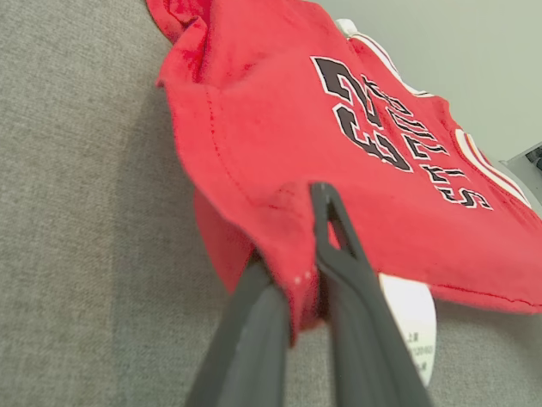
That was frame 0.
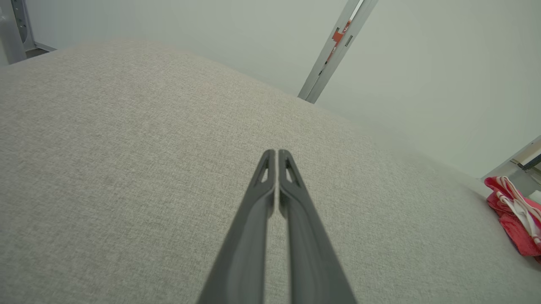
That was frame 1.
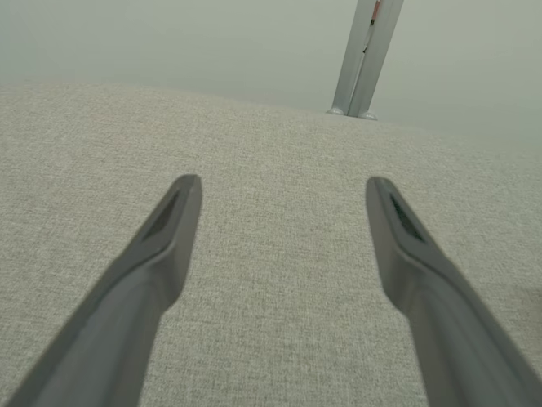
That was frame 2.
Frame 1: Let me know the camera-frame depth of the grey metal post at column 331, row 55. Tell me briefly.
That's 69.4 cm.

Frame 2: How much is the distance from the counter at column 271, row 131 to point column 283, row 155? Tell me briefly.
Close to 4.6 cm.

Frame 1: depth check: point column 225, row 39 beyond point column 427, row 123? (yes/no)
no

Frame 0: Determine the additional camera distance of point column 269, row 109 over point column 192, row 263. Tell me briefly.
That's about 2.7 cm.

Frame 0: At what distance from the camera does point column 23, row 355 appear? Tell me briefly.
That's 11.9 cm.

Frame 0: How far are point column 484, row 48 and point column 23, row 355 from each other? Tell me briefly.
About 92.9 cm, straight-line.

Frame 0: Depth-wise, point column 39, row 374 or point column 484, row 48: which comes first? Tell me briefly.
The closer one is point column 39, row 374.

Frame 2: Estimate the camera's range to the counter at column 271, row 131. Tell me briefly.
Roughly 37.6 cm.

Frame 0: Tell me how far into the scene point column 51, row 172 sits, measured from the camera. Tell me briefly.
Point column 51, row 172 sits about 14.6 cm away.

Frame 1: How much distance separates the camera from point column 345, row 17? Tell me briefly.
Estimated at 62.4 cm.

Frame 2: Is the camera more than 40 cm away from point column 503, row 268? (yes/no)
no

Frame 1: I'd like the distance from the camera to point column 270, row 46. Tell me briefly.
Around 68.5 cm.

